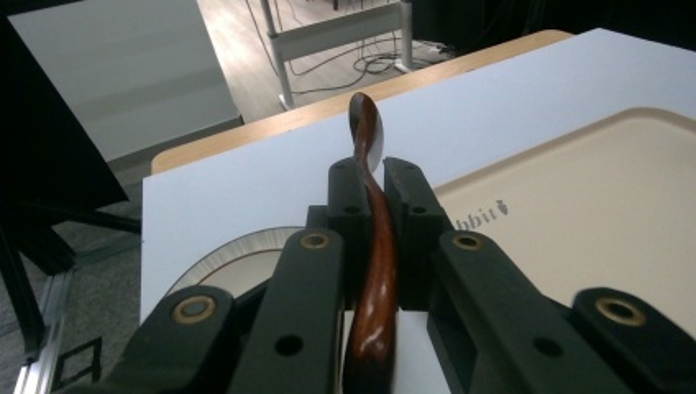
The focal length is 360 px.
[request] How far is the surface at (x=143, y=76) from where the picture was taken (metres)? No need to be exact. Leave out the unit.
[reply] 1.56
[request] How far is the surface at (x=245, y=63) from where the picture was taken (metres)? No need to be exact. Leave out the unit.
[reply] 2.72
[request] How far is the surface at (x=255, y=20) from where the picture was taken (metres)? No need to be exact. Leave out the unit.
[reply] 3.48
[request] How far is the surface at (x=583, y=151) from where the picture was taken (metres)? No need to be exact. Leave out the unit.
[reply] 0.39
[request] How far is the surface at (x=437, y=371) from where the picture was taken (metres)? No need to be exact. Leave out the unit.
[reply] 0.24
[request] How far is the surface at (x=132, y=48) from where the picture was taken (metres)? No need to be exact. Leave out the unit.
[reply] 1.48
